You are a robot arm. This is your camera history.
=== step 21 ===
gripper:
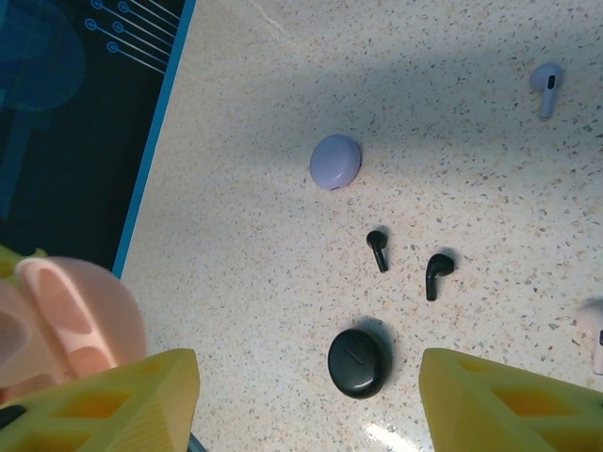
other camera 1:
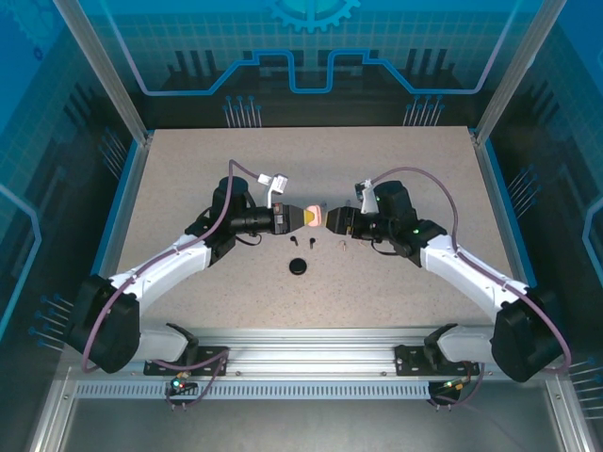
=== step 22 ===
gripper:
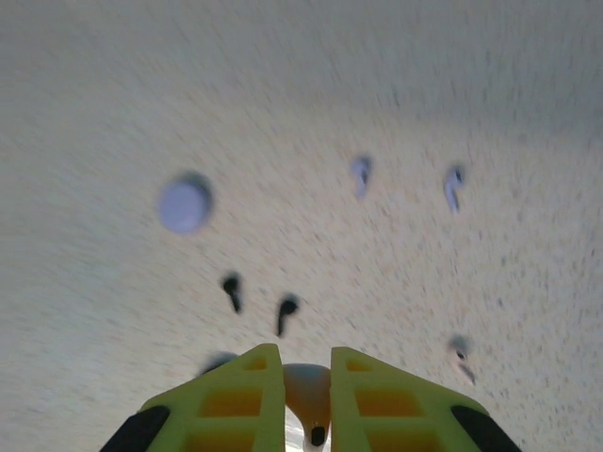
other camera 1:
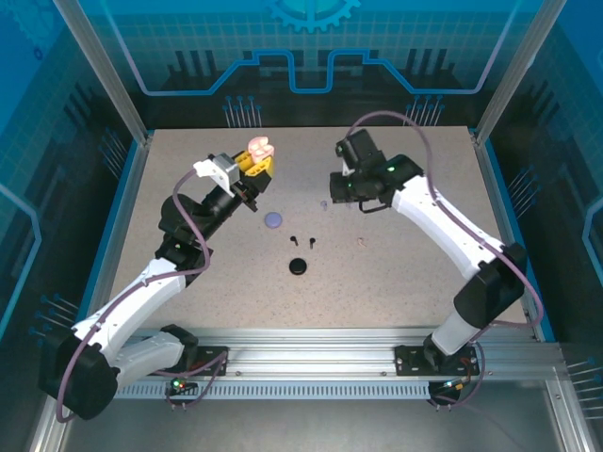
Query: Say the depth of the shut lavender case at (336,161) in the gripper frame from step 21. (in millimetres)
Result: Measured from the camera, the shut lavender case at (336,161) in the gripper frame from step 21 is 312 mm away.
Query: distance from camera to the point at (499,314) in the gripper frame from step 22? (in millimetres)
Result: The point at (499,314) in the gripper frame from step 22 sits 277 mm from the camera.
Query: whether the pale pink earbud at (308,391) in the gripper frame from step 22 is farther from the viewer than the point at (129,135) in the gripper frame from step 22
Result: No
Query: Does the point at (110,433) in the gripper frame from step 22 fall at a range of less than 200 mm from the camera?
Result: No
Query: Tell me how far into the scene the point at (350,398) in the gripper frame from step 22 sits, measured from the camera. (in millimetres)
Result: In camera coordinates, the point at (350,398) in the gripper frame from step 22 has a depth of 66 mm.
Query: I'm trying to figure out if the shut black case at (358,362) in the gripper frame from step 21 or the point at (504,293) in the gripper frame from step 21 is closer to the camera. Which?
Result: Of the shut black case at (358,362) in the gripper frame from step 21 and the point at (504,293) in the gripper frame from step 21, the shallower in depth is the point at (504,293) in the gripper frame from step 21.
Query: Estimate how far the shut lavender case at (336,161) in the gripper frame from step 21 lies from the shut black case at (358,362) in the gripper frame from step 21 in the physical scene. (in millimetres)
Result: From the shut black case at (358,362) in the gripper frame from step 21 to the shut lavender case at (336,161) in the gripper frame from step 21 it is 161 mm.
